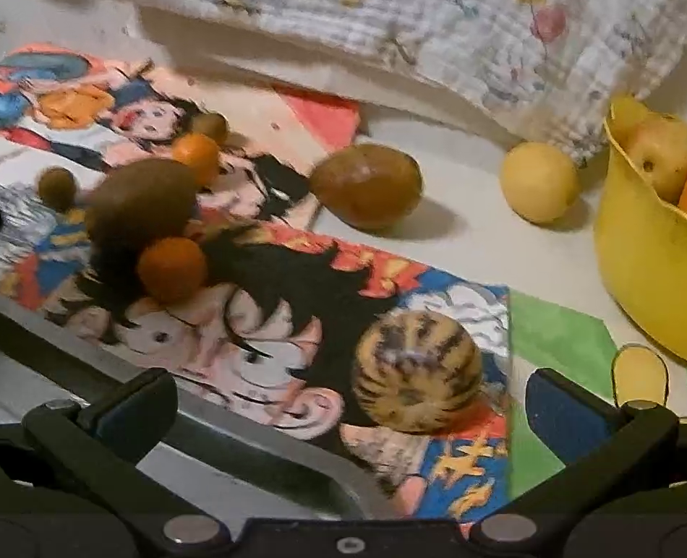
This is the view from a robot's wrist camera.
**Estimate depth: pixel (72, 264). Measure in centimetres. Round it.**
27 centimeters

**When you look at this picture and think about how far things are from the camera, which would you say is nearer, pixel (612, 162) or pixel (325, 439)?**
pixel (325, 439)

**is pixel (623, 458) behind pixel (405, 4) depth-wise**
nope

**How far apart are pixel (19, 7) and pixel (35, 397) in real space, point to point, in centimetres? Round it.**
45 centimeters

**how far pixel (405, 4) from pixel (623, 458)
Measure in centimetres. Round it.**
35 centimeters

